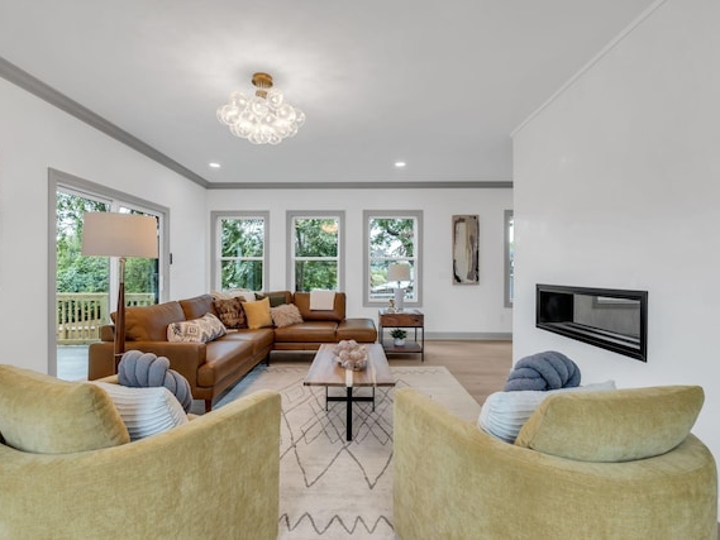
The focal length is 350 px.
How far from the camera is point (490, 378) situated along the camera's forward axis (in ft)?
12.9

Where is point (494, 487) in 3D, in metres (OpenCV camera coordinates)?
(0.40, 0.65, 1.06)

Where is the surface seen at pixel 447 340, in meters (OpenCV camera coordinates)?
(1.46, 1.19, 5.93)

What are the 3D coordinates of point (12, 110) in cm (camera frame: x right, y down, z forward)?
(-268, -123, 259)

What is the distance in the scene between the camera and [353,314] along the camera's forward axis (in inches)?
239

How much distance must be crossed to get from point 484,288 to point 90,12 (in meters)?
5.79

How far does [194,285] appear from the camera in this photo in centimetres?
562

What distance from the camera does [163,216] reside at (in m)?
4.78

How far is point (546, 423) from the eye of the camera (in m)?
1.02

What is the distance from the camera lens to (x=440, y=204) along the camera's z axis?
6.05 m

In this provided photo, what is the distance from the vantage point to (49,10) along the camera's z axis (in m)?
1.99

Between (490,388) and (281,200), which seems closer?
(490,388)

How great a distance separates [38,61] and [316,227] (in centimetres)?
409

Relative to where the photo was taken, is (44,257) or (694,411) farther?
(44,257)

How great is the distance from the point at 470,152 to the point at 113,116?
4.02 metres

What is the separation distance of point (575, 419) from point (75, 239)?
4273 mm

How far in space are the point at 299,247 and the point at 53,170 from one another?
11.9 feet

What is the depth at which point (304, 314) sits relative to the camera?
5.30 metres

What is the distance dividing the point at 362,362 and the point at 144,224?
1912mm

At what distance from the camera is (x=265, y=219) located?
19.9 feet

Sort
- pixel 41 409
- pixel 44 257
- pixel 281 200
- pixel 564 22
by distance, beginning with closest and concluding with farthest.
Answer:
1. pixel 41 409
2. pixel 564 22
3. pixel 44 257
4. pixel 281 200

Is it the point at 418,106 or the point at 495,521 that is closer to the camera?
the point at 495,521

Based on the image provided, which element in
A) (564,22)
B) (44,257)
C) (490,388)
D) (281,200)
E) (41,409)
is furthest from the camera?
(281,200)
